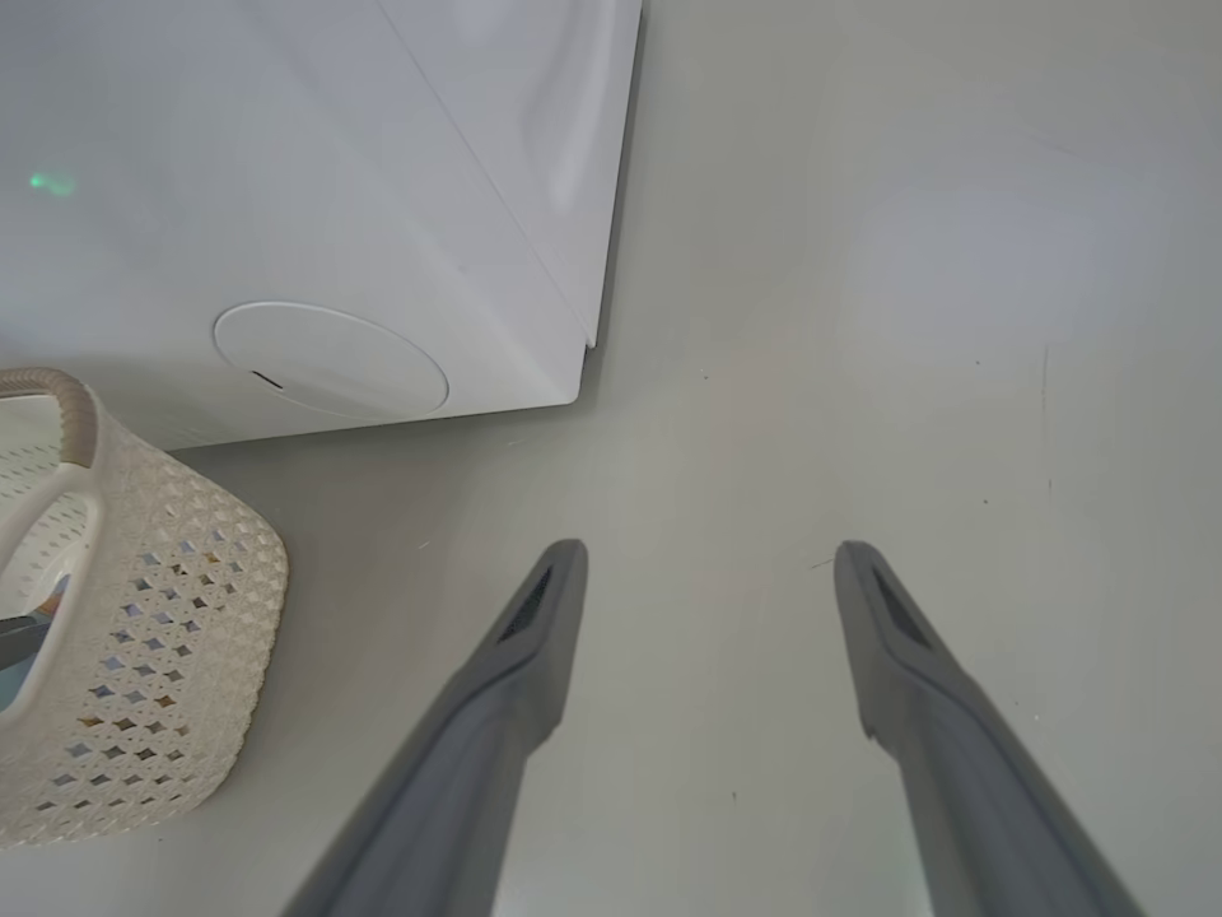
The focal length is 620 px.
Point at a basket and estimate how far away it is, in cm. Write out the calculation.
Pixel: (129, 613)
Edges: (83, 383), (83, 838)
Span in pixels = 838 - 383 = 455 px
True span ≈ 19.8 cm
Depth = focal length · true span / span in pixels = 620 · 19.8 / 455 = 27.0 cm
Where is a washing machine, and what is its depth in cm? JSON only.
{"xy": [257, 190], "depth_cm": 20.9}
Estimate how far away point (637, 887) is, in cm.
25.0
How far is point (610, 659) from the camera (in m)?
0.29
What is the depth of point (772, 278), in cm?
36.2
